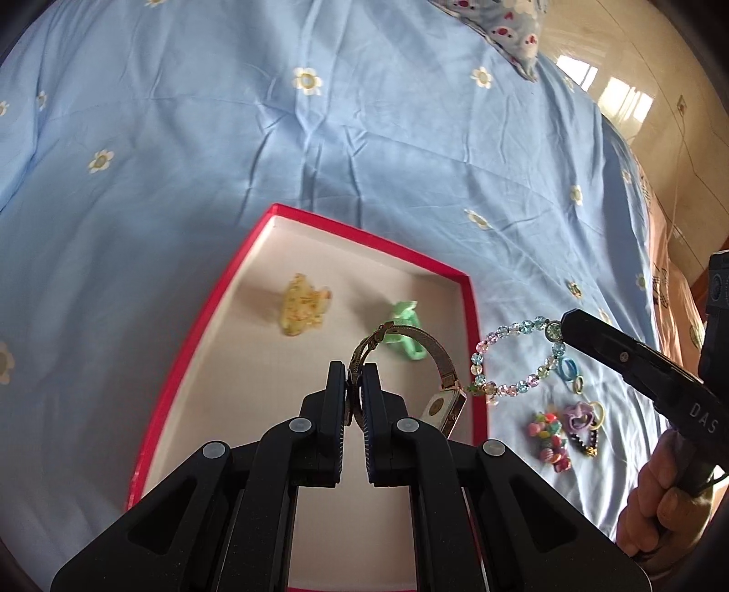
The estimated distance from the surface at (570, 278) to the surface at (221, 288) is 54 cm.
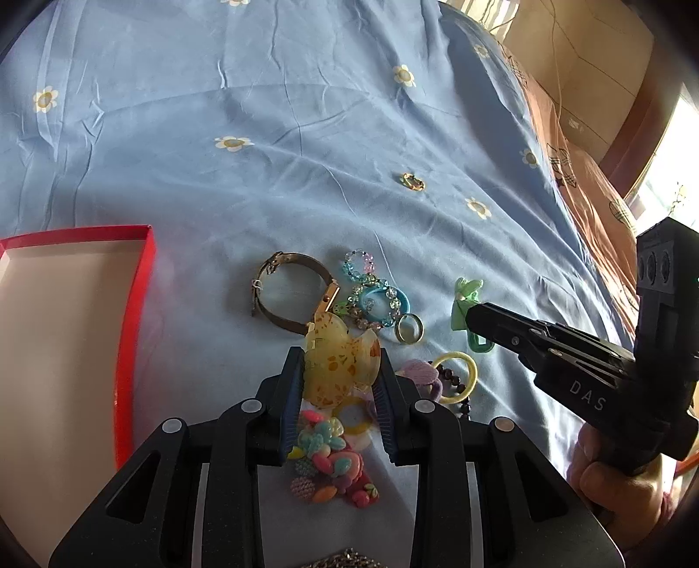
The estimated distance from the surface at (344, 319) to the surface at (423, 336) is 6 cm.
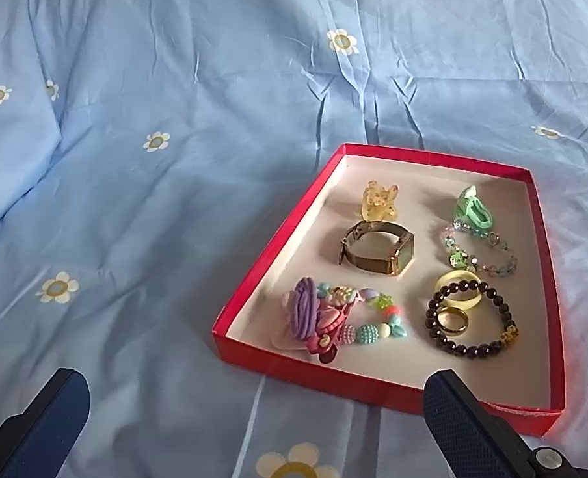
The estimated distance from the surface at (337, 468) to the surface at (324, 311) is 10 cm.
